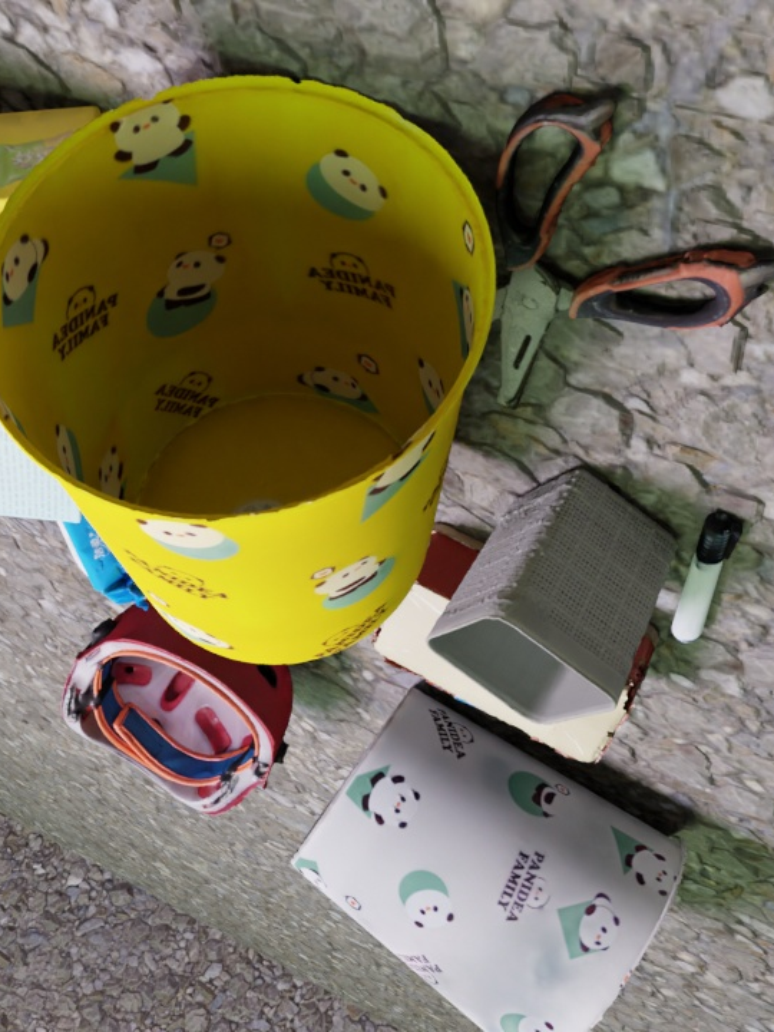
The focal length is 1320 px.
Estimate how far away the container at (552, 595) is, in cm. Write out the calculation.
Edge pixels: (632, 500), (499, 699)
Actual span ~ 13.8 cm
Span in pixels = sqrt((632 - 499)**2 + (699 - 500)**2) = 239 px
Distance from the camera = focal length * actual span / span in pixels = 1320 * 13.8 / 239 = 76.2 cm
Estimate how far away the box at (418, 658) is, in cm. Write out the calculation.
Edge pixels: (410, 589), (630, 706)
Actual span ~ 16.4 cm
Span in pixels = sqrt((630 - 410)**2 + (706 - 589)**2) = 249 px
Distance from the camera = focal length * actual span / span in pixels = 1320 * 16.4 / 249 = 86.9 cm
